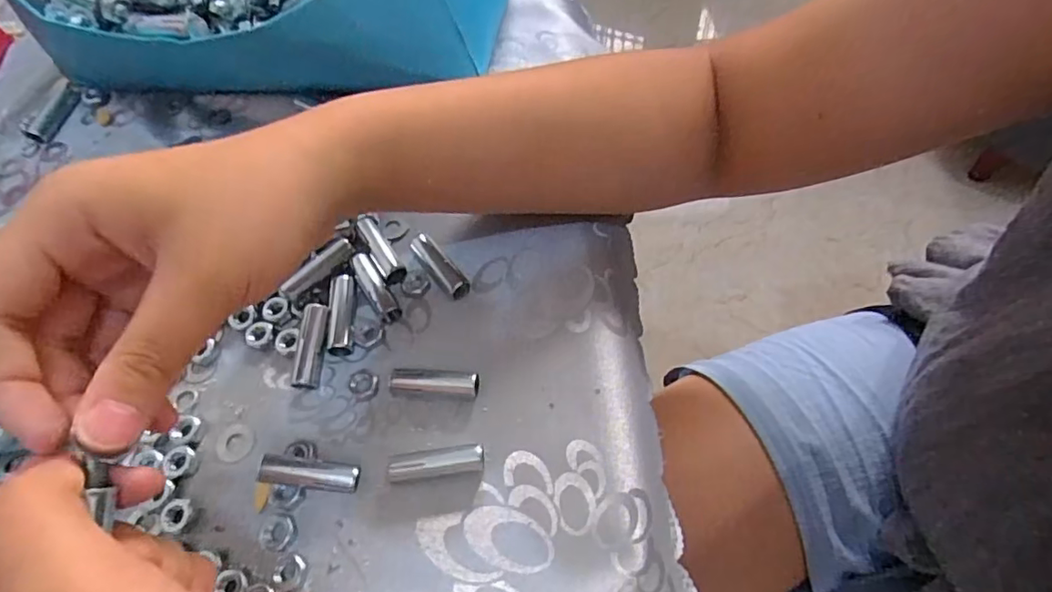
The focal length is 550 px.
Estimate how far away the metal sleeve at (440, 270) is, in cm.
27.7
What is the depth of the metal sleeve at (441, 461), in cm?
22.9
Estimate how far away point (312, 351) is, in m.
0.252
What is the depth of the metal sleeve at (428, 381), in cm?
24.6
